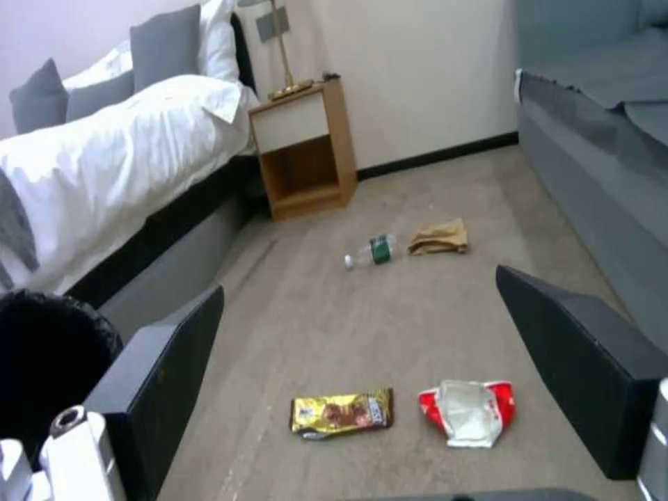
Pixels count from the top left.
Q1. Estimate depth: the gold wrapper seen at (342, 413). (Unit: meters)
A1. Depth: 0.667 m.

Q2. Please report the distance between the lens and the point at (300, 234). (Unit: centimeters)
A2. About 153.6 cm from the camera.

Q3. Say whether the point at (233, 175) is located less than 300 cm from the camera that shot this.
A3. Yes.

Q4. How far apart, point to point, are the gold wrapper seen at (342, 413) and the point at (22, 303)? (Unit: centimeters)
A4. I get 52.7 cm.

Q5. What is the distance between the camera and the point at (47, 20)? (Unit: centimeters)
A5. I'd say 197.4 cm.

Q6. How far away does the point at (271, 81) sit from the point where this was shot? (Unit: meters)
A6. I'd estimate 1.882 m.

